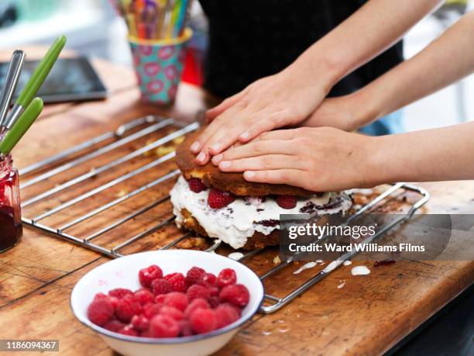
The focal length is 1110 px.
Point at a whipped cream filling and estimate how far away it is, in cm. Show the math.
Location: (247, 212)
Endpoints: (174, 214), (349, 206)
Span in pixels = sqrt((349 - 174)^2 + (214 - 206)^2) = 175 px
True span ≈ 17.7 cm
Depth = focal length * true span / span in pixels = 1110 * 17.7 / 175 = 112.3 cm
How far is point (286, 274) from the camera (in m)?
1.082
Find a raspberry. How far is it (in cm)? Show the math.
Location: (163, 326)
Endpoints: (149, 325), (179, 328)
Span in pixels = sqrt((179 - 149)^2 + (328 - 325)^2) = 30 px
True span ≈ 2.4 cm
Depth = focal length * true span / span in pixels = 1110 * 2.4 / 30 = 88.8 cm
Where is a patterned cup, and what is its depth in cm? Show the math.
Location: (159, 67)
Endpoints: (153, 103), (163, 39)
Span in pixels = sqrt((163 - 153)^2 + (103 - 39)^2) = 65 px
True span ≈ 8.6 cm
Depth = focal length * true span / span in pixels = 1110 * 8.6 / 65 = 146.9 cm
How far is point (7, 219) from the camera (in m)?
1.116
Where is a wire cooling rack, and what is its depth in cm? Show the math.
Location: (119, 156)
Endpoints: (20, 174), (407, 218)
Span in pixels = sqrt((407 - 20)^2 + (218 - 174)^2) = 389 px
True span ≈ 44.2 cm
Depth = focal length * true span / span in pixels = 1110 * 44.2 / 389 = 126.1 cm
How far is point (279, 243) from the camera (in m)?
1.128
